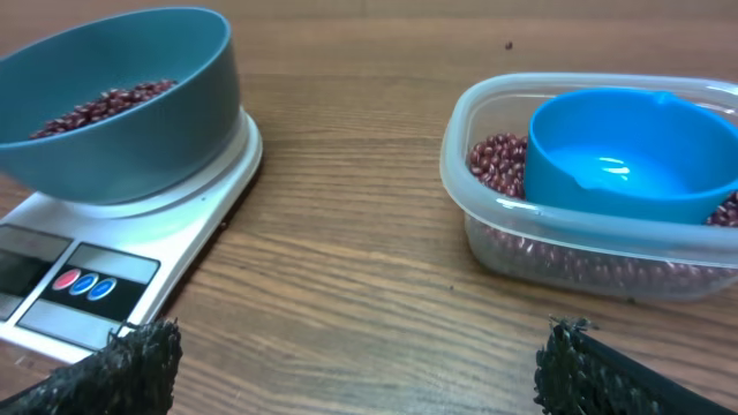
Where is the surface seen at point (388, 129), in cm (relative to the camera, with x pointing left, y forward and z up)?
(-1.9, 32.0, 6.5)

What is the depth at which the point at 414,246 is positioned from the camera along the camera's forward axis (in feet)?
0.77

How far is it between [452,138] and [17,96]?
0.29 metres

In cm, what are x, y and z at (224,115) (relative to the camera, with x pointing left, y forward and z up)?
(8.9, 23.5, 5.7)

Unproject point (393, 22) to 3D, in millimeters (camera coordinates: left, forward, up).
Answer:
(-36, 478, 235)

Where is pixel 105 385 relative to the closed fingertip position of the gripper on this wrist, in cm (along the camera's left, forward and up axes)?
(4.8, -2.6, 0.2)

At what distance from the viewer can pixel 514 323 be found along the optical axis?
0.636ft

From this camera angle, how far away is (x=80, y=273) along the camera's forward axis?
0.22 metres

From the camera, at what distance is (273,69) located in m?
0.42

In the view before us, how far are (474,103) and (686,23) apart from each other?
0.36 m

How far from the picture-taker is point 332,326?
20.4 cm

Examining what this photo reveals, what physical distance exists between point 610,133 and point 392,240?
0.452ft

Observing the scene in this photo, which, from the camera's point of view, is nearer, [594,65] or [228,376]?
[228,376]

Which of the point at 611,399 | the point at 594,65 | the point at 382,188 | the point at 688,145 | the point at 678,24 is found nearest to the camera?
the point at 611,399

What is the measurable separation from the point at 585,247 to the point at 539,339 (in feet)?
0.21

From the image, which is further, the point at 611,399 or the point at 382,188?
the point at 382,188

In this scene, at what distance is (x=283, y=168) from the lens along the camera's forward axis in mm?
299

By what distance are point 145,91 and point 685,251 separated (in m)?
0.35

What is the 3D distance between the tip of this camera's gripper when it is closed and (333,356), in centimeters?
10.8

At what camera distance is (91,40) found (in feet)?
0.93

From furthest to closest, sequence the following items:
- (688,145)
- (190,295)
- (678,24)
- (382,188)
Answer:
(678,24) > (382,188) > (190,295) > (688,145)

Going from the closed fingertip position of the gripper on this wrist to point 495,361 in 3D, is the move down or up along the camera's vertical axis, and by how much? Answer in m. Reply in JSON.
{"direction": "down", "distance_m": 0.041}

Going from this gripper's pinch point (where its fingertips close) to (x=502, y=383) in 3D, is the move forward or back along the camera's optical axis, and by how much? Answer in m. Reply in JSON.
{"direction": "forward", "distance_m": 0.080}

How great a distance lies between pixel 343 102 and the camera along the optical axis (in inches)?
14.13

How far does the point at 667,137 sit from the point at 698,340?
0.10 metres

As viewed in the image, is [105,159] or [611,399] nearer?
[611,399]

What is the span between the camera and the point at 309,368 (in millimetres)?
190
